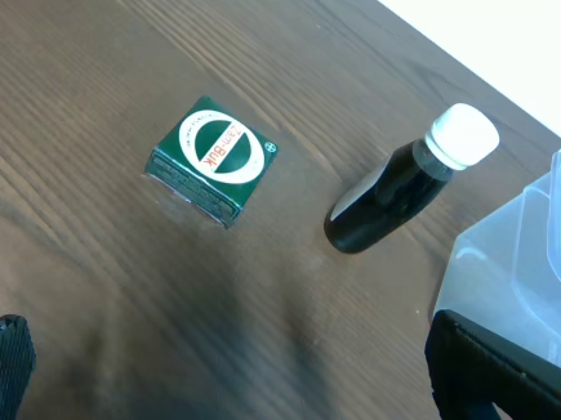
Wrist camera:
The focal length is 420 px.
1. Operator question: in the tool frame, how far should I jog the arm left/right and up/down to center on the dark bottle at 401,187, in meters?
0.10 meters right, 0.03 meters down
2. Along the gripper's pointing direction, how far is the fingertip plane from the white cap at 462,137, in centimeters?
13 centimeters
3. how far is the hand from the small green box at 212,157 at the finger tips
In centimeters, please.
16 centimeters
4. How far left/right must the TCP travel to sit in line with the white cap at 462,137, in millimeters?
122 millimeters right
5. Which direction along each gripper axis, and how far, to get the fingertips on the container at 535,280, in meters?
0.16 meters right, 0.06 meters down, 0.10 meters forward
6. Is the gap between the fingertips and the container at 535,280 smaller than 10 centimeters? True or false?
False
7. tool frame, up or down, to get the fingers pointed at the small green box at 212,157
Down
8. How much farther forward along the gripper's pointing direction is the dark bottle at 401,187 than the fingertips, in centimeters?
14 centimeters
